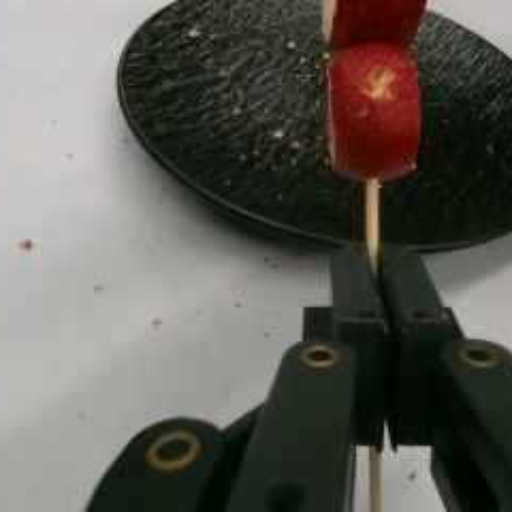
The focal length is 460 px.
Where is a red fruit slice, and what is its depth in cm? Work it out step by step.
Pixel: (372, 80)
Endpoints: (374, 45), (374, 176)
Apparent size = 176 - 45 = 131 px
Real size ~ 2.6 cm
Depth = focal length * real size / apparent size = 460 * 2.6 / 131 = 9.1 cm
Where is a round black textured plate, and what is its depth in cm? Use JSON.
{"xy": [222, 86], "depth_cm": 21.8}
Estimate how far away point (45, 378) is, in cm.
13.5
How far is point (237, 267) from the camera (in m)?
0.170
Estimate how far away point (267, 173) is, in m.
0.183
